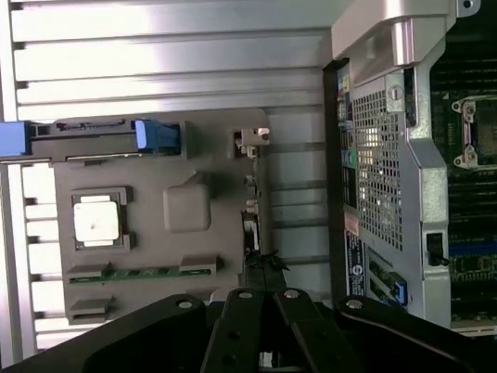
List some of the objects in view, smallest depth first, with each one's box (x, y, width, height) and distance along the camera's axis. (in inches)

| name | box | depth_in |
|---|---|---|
| blue and black bracket | [369, 259, 40, 48] | 10.1 |
| green RAM module | [70, 266, 141, 17] | 14.1 |

